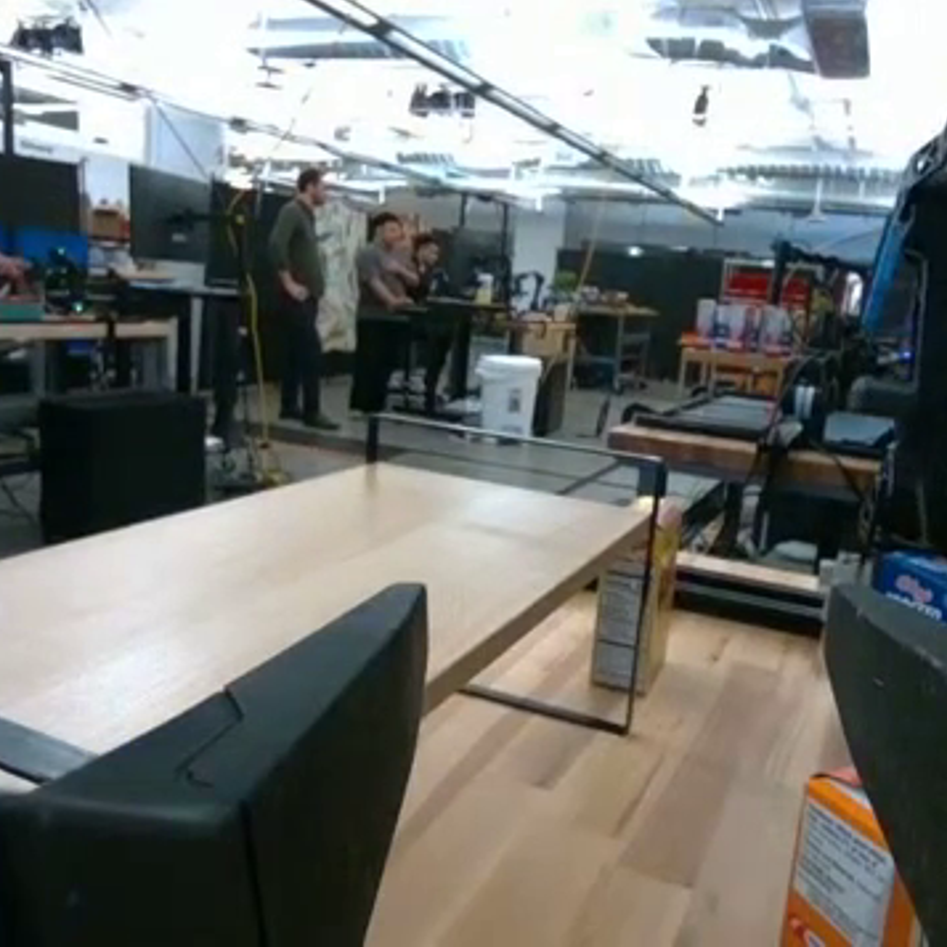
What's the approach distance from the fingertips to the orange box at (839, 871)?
It's 0.115 m.

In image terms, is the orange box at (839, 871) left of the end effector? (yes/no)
No

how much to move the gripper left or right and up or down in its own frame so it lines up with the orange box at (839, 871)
Shift 0.078 m right and 0.154 m down.

